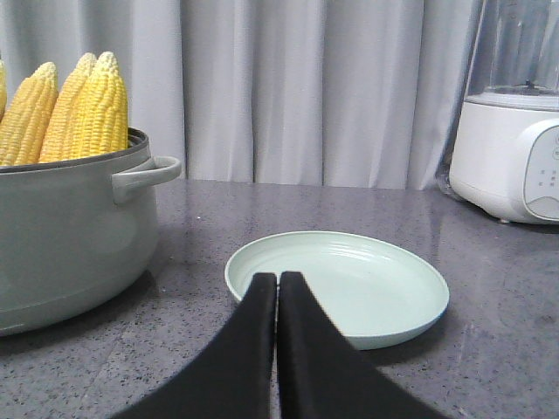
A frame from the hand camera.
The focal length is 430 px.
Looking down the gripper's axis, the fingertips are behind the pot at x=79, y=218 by 190 mm.
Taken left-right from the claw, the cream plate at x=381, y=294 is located 98 mm right.
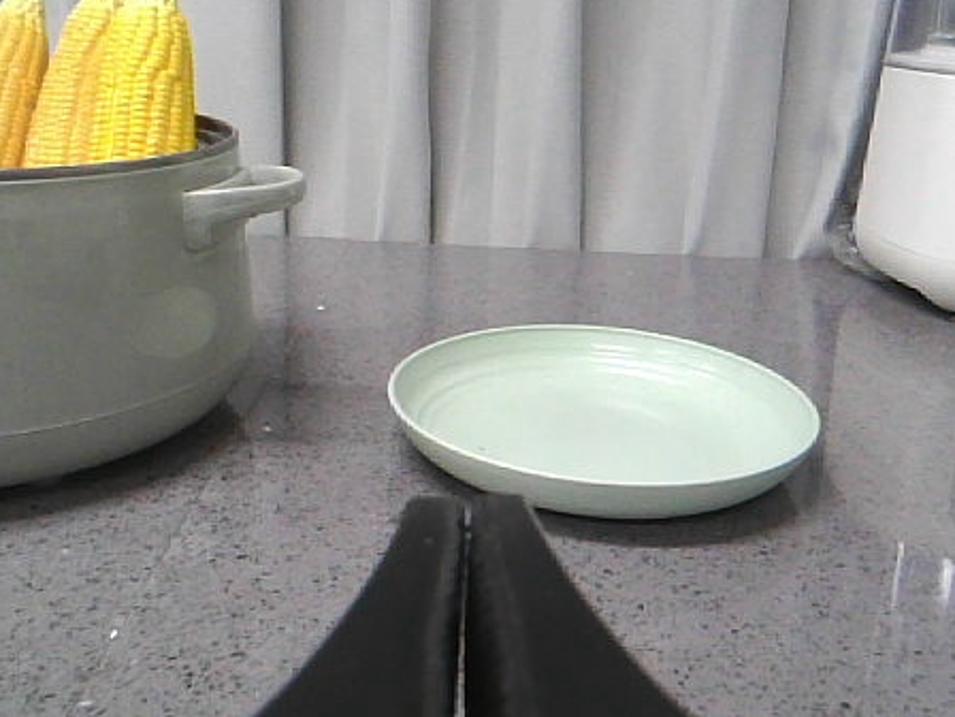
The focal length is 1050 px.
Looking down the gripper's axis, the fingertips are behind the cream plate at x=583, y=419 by 365 mm.
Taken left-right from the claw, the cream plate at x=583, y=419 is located 59 mm right.
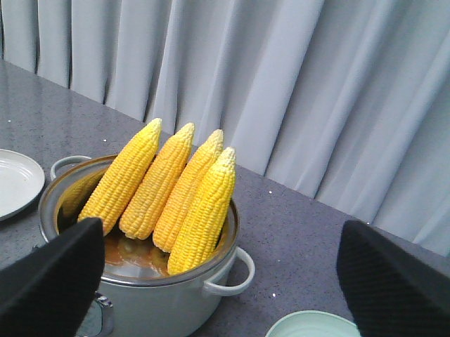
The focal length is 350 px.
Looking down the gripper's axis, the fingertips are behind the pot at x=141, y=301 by 169 mm.
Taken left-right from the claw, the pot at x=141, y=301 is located 80 mm left.
